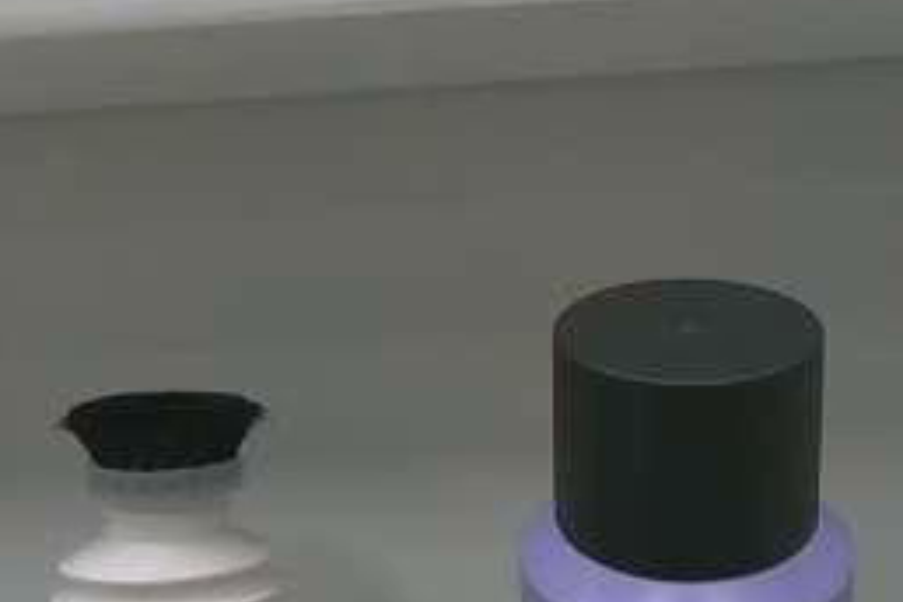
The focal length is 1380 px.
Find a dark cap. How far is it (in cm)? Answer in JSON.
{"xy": [141, 428], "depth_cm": 23.6}
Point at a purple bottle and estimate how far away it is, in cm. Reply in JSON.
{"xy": [687, 568], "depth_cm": 16.7}
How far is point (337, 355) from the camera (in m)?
0.298
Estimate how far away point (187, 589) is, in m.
0.233
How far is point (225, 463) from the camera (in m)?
0.242
